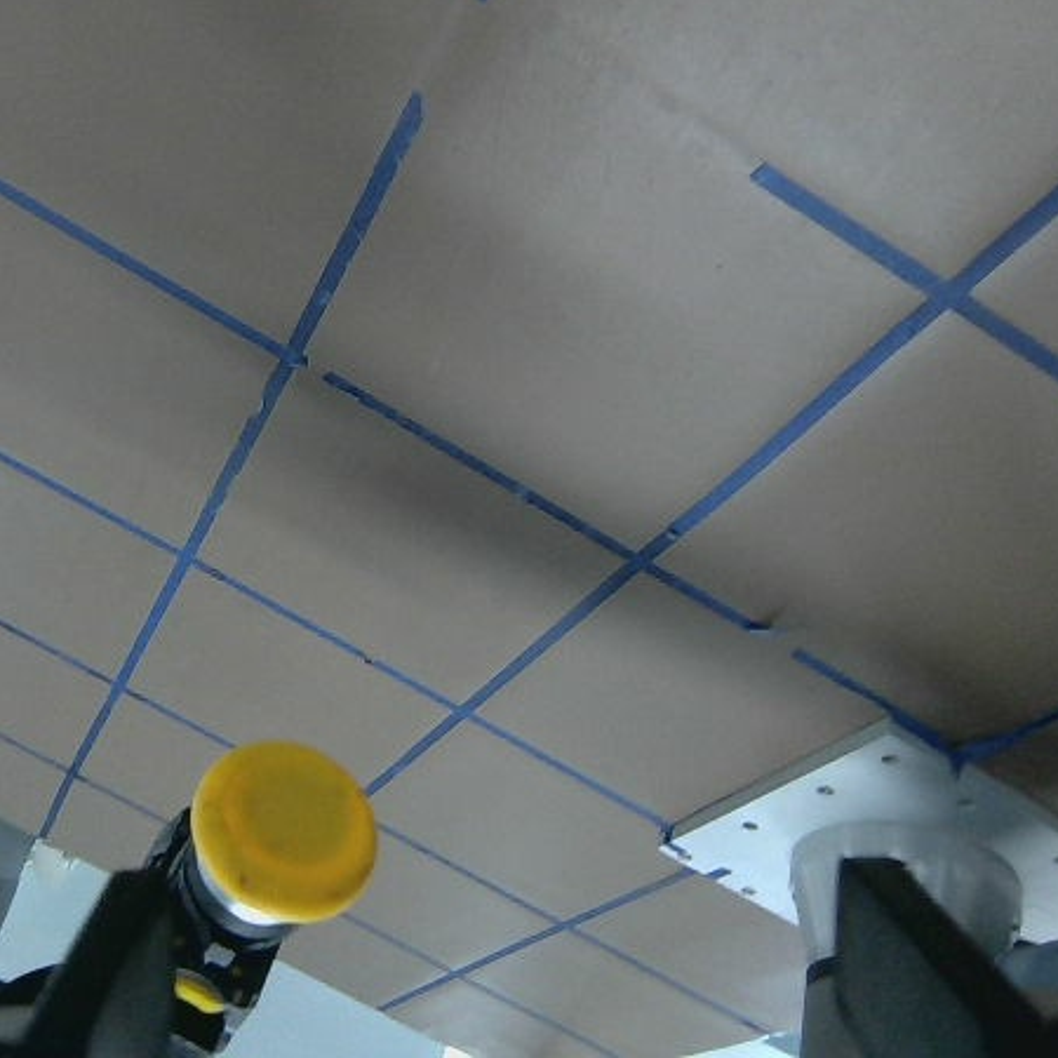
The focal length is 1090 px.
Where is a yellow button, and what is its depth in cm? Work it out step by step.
Position in the image: (283, 821)
Edge pixels: (193, 832), (375, 832)
Size in pixels = 375 − 193 = 182 px
Physical size ≈ 4.7 cm
Distance from the camera = focal length × physical size ÷ size in pixels = 1090 × 4.7 ÷ 182 = 28.1 cm
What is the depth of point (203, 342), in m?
0.641
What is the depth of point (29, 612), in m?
0.940
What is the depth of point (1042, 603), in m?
0.582
